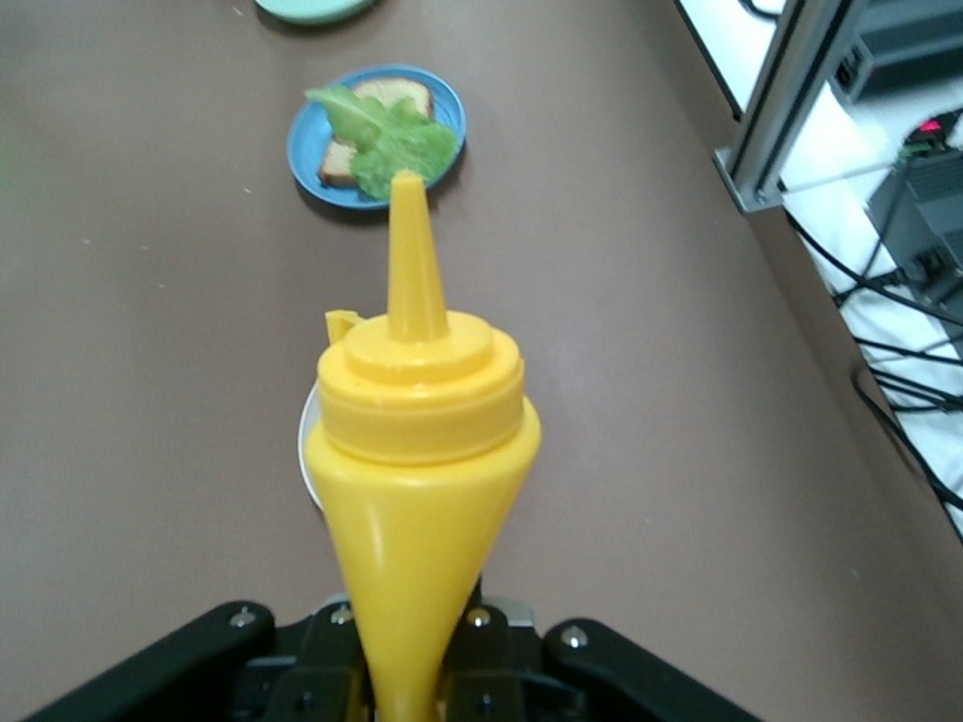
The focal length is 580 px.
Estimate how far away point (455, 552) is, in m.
0.106
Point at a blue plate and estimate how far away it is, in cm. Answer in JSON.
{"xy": [309, 136], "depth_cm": 65.1}
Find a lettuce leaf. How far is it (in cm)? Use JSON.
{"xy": [396, 139], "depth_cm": 60.0}
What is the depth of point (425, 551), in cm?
10.4
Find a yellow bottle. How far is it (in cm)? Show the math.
Position in the image: (423, 444)
Edge pixels: (310, 434), (528, 466)
Size in pixels = sqrt((528 - 310)^2 + (466 - 434)^2) = 220 px
True size: about 4.1 cm
Distance from the camera = focal length * true size / size in pixels = 580 * 4.1 / 220 = 10.8 cm
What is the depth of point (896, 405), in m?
0.481
